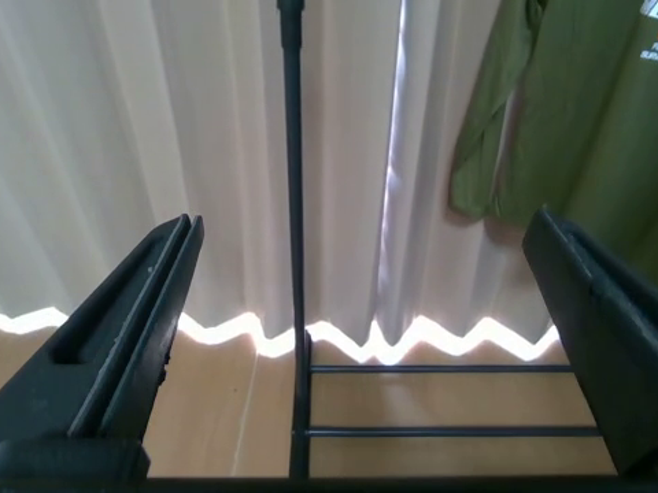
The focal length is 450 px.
- What distance separates the point at <141, 385> from the camera?
- 112 millimeters.
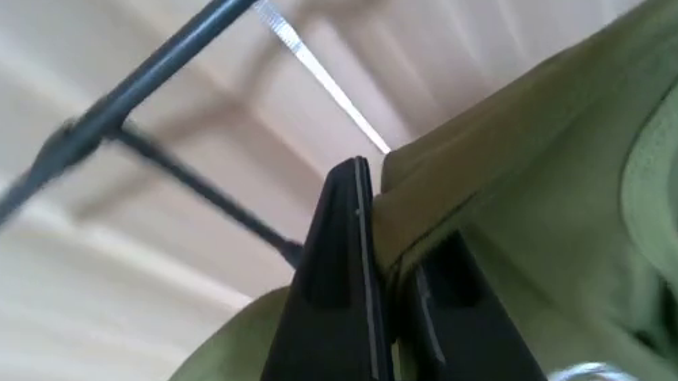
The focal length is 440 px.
- What distance separates the point at <3, 44> from the camera?
- 484 millimeters.
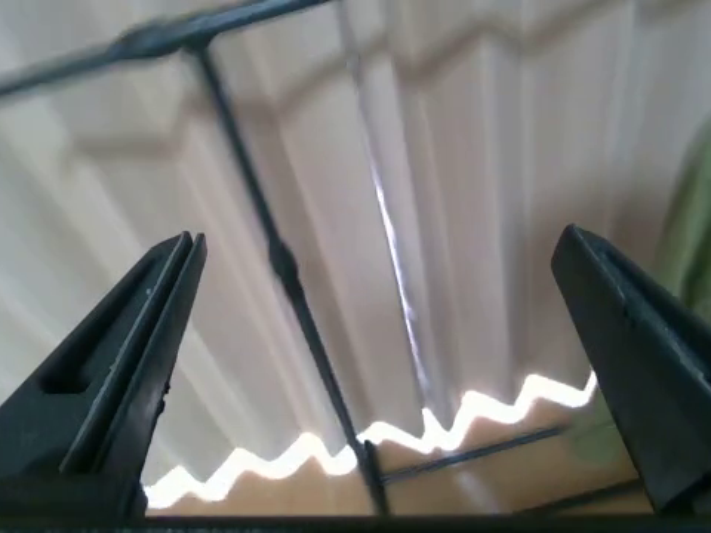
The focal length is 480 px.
- What distance separates the point at <458, 444> from the camera?
- 1277 millimeters.
